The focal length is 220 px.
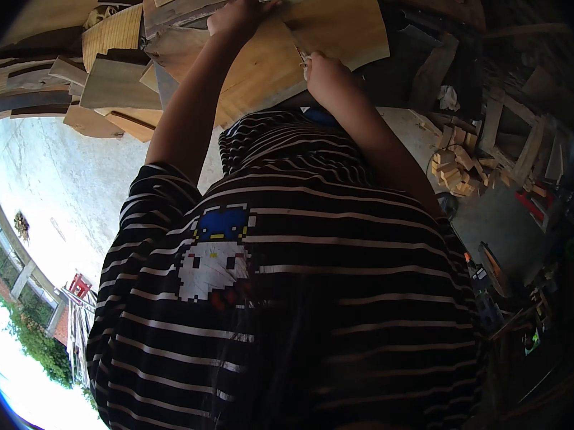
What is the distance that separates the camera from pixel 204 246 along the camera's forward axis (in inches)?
5.00

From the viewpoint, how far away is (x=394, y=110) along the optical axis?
109.7 centimetres

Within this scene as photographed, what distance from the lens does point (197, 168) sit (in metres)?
0.276

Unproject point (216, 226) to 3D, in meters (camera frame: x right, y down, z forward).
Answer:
(-0.044, 0.007, 0.132)

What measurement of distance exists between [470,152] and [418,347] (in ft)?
5.124

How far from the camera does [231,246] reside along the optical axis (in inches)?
4.88

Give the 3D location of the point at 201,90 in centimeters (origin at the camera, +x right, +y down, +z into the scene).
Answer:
(-11.0, -16.1, 23.7)

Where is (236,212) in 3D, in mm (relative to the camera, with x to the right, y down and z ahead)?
(-31, -1, 135)

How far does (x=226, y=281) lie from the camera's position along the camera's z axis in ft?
0.375

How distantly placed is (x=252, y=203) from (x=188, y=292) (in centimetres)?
6.8

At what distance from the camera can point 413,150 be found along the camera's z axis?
126.3cm

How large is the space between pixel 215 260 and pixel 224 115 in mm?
428

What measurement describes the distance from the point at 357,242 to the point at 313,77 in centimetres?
26.1

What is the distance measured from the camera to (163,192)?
19.8 centimetres

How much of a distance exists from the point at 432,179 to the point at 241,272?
168.1cm

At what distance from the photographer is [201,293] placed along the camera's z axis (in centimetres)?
11.3

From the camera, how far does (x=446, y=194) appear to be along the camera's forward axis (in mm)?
1432
